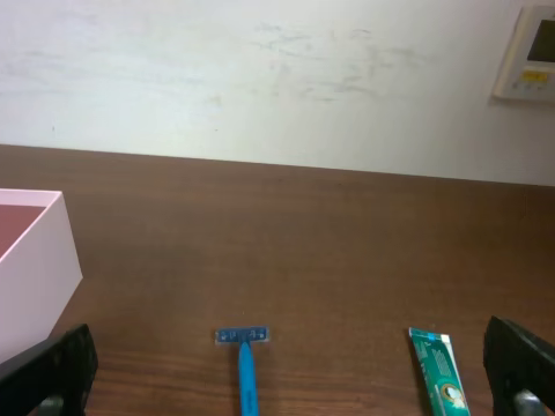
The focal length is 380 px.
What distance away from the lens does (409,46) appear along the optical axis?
0.545 metres

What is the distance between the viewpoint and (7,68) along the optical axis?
557 mm

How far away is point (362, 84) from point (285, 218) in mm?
250

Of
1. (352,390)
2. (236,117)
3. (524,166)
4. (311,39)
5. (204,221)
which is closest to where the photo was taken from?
(352,390)

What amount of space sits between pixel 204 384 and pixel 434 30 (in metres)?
0.540

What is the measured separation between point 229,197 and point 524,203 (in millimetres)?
452

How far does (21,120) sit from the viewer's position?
1.959ft

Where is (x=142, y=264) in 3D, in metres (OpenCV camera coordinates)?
(-0.138, 0.057, 0.382)

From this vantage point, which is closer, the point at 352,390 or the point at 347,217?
the point at 352,390

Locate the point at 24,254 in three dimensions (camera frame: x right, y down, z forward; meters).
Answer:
(-0.174, 0.032, 0.255)

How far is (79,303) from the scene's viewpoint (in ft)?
1.076

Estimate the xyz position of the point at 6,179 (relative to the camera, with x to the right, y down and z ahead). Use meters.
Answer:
(-0.375, -0.039, 0.513)

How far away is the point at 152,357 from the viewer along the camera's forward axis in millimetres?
287

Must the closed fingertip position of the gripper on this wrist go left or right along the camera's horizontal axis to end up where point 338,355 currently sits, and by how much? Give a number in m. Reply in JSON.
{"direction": "right", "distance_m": 0.050}

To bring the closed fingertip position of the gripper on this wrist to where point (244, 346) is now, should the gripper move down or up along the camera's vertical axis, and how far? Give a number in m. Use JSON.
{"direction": "down", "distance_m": 0.070}

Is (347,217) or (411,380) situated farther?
(347,217)

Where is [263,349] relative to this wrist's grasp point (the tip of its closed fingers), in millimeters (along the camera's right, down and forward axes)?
(-11, 79, 207)

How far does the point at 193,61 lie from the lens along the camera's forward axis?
555 millimetres

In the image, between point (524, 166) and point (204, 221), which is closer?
point (204, 221)

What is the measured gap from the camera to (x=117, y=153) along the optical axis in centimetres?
62.3

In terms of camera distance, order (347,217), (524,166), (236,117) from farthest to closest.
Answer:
(524,166), (236,117), (347,217)

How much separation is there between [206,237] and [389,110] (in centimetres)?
35.5

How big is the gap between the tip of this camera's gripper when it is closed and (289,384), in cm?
20.6

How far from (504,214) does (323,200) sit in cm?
26.5

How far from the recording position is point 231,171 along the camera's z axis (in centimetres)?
59.6

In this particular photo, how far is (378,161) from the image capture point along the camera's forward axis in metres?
0.633

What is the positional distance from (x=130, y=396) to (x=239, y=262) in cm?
16.9
